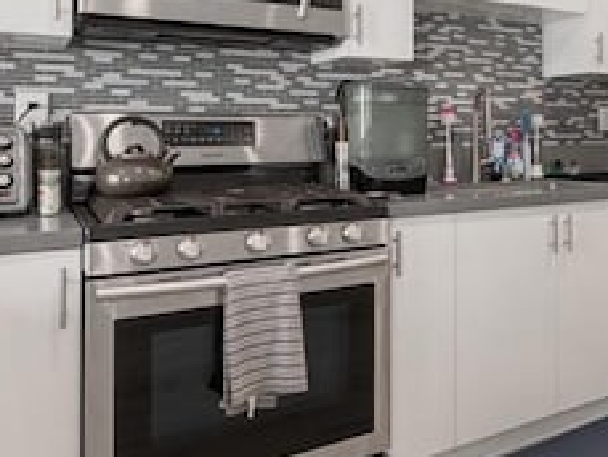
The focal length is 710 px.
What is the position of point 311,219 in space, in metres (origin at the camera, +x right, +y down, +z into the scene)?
(0.04, -0.03, 2.06)

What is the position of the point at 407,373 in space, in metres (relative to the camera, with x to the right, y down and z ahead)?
(0.34, 0.44, 2.30)

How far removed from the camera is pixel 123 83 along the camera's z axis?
98.8 inches

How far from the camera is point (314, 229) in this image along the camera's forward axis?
2.07m

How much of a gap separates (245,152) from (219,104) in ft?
0.66

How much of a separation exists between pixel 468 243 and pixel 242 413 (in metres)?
0.83

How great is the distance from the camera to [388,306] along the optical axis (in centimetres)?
219

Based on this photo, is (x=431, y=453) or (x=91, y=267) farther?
(x=431, y=453)

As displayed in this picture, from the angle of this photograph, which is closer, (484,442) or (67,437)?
(67,437)

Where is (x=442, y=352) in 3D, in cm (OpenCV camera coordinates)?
(45, 39, 233)

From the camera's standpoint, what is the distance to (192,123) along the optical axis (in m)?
2.50

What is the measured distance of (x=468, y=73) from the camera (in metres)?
2.95

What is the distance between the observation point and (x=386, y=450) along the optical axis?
2241mm

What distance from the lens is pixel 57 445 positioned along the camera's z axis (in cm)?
196

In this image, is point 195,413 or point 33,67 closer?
point 195,413

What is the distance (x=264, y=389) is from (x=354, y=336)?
0.31 meters

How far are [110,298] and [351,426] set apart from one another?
75 cm

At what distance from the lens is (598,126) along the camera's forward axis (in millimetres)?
3213

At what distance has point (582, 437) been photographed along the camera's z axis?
8.40ft

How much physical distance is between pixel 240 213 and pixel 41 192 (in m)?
0.54

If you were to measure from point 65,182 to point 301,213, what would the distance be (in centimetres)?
78
